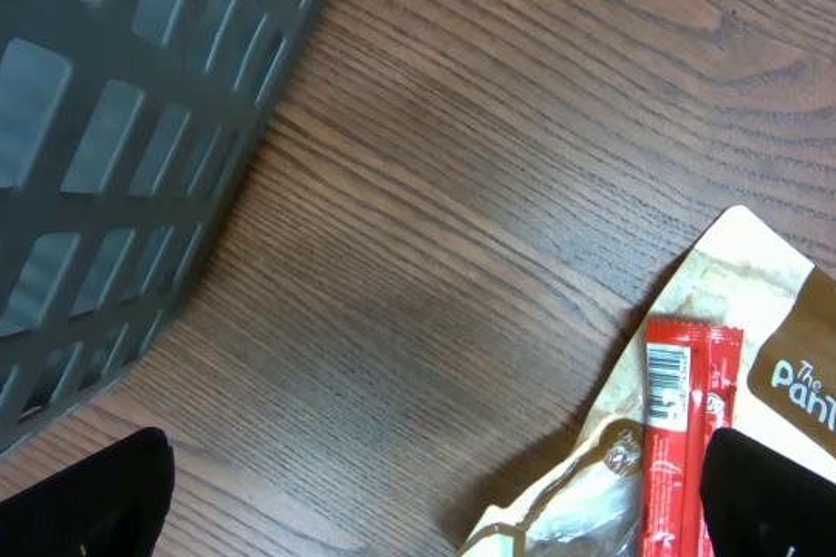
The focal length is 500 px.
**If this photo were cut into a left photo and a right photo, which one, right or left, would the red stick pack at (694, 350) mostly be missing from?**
left

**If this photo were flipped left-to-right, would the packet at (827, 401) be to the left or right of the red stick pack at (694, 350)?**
left

